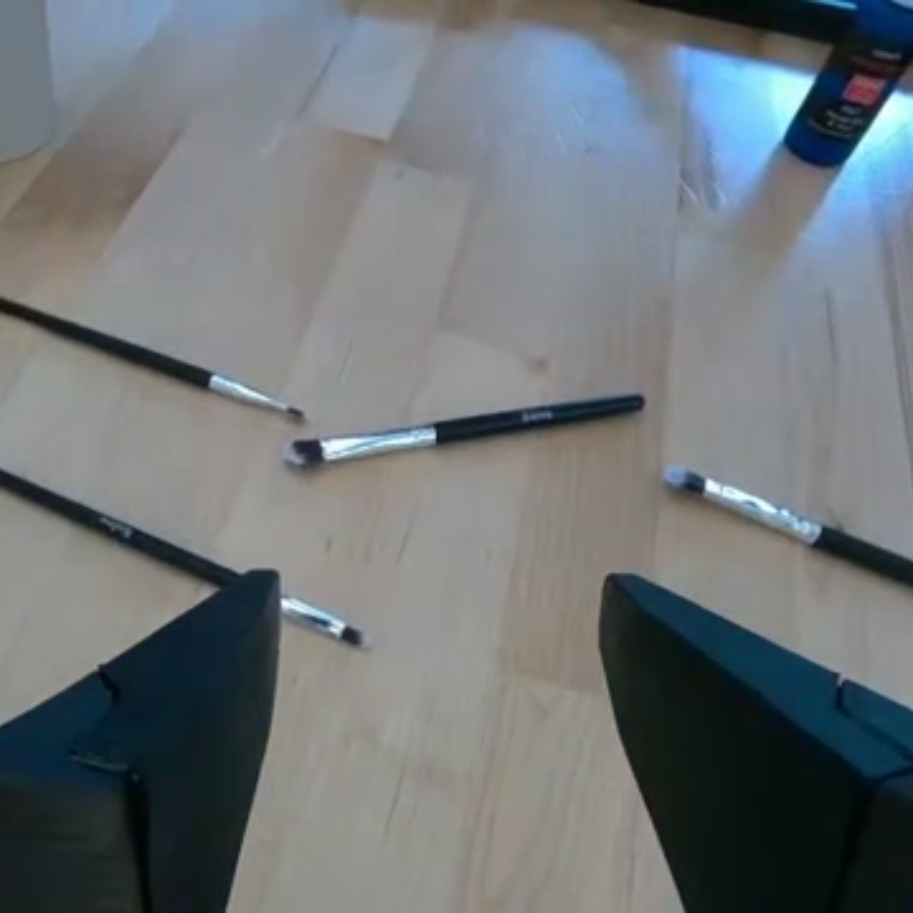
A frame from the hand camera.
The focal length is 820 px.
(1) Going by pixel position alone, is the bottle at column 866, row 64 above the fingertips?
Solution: yes
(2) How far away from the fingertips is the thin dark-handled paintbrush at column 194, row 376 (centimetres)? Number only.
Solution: 21.2
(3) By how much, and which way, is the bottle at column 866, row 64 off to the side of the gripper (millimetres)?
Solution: right: 218
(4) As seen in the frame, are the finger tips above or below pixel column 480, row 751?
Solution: above
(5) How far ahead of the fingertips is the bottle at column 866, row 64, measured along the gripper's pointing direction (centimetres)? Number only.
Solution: 31.5
